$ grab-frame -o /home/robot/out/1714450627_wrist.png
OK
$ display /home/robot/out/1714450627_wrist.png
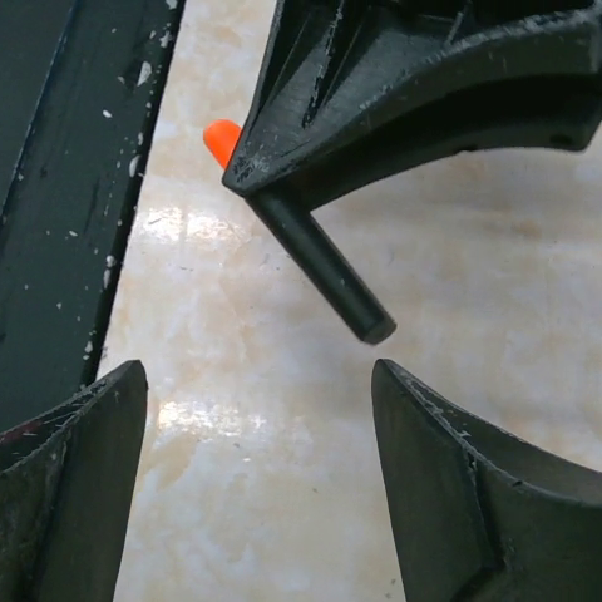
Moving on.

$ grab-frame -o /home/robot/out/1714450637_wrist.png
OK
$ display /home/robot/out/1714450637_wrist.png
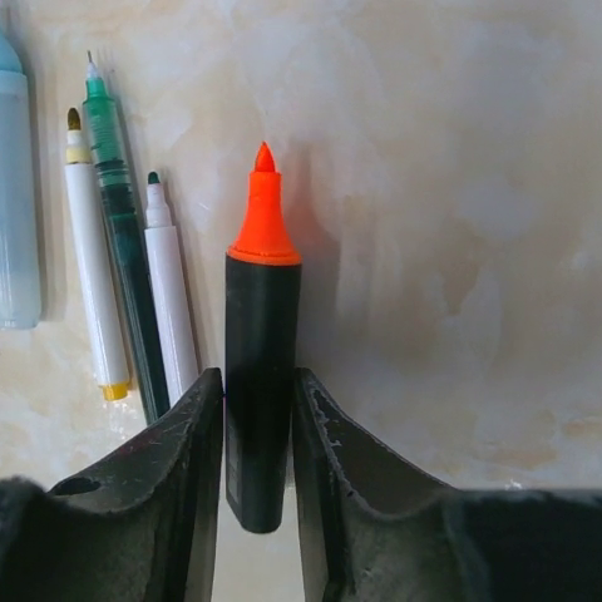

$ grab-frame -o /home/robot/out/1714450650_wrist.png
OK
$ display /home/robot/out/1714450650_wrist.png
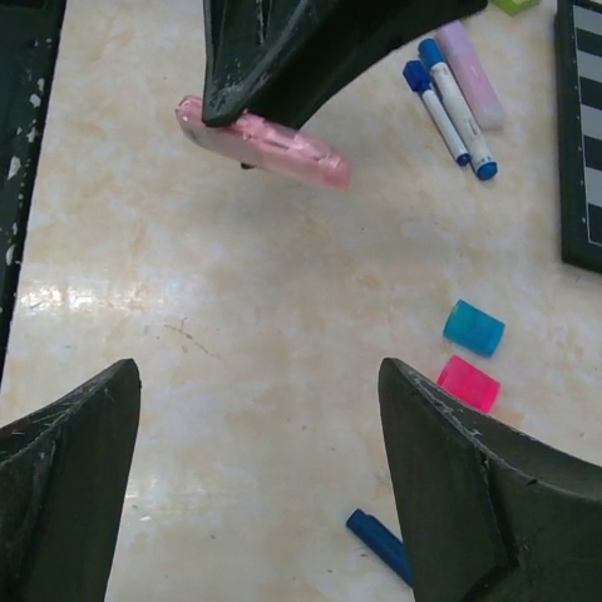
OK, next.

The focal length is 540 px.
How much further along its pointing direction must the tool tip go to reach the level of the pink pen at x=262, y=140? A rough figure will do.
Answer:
9 centimetres forward.
